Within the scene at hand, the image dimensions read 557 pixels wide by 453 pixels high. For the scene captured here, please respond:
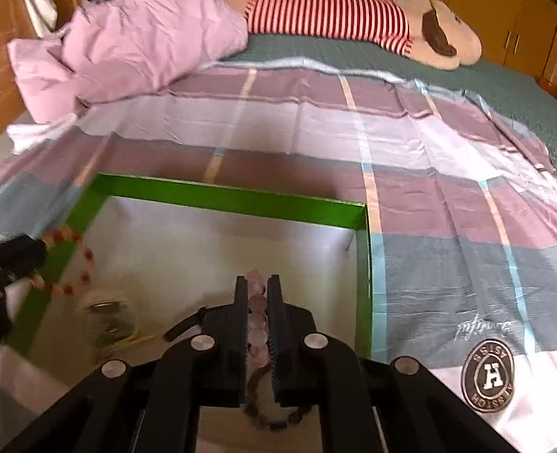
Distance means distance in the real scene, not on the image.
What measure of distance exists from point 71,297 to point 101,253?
2.58 inches

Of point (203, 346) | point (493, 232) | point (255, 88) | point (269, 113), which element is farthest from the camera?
point (255, 88)

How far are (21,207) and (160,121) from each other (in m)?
0.277

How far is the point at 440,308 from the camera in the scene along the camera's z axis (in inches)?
10.40

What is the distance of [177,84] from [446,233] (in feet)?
1.839

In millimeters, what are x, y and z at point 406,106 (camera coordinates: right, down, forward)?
(254, -228, 501)

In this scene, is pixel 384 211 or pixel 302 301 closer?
pixel 302 301

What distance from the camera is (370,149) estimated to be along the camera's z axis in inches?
16.49

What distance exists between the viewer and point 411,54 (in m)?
0.702

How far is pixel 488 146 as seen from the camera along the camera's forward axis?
449 mm

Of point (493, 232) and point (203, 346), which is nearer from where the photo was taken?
point (203, 346)

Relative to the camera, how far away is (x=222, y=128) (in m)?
0.439

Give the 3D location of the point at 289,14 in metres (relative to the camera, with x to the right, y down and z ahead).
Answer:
(0.045, -0.640, 0.724)

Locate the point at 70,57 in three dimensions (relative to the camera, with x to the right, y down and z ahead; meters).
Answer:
(-0.435, -0.352, 0.427)

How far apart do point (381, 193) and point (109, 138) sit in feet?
1.411

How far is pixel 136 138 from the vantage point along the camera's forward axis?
16.54 inches

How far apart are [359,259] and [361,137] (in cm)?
26.3

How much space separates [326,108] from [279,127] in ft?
0.356

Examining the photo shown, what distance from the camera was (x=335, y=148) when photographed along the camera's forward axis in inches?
16.35

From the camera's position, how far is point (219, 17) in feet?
1.761

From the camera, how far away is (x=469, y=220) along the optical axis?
336mm

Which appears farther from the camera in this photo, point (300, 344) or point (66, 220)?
point (66, 220)

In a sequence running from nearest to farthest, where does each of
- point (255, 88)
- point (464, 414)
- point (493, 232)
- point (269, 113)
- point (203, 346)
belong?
1. point (464, 414)
2. point (203, 346)
3. point (493, 232)
4. point (269, 113)
5. point (255, 88)
